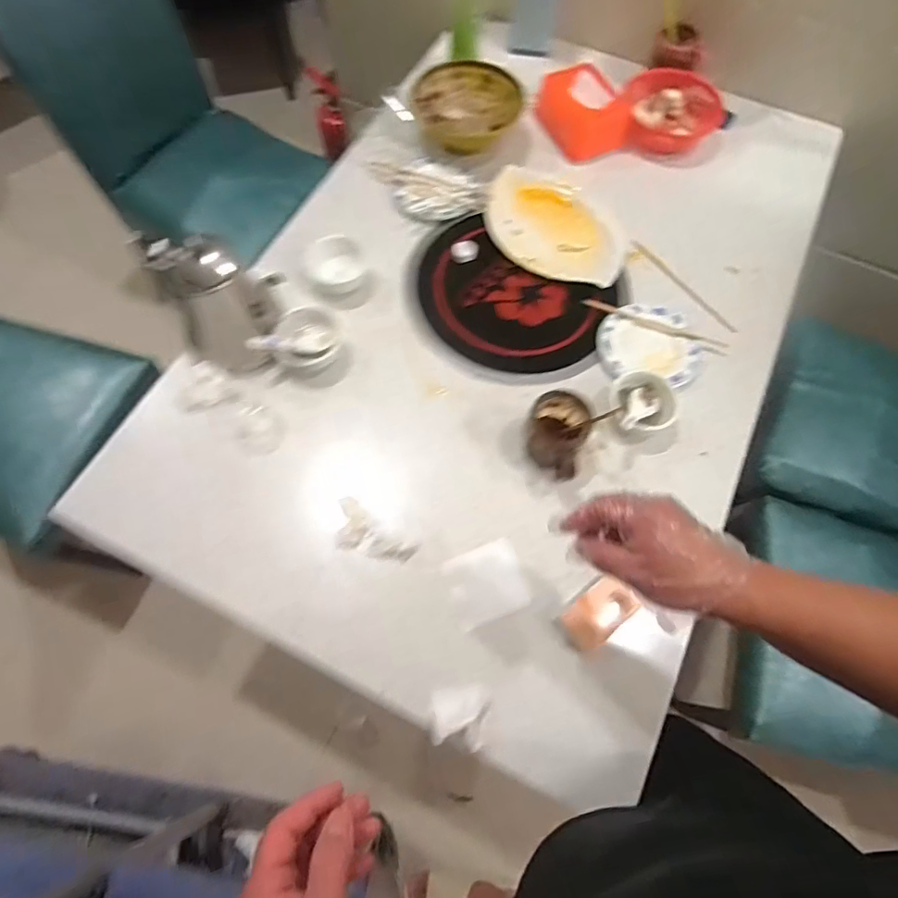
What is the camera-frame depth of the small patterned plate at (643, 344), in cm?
85.3
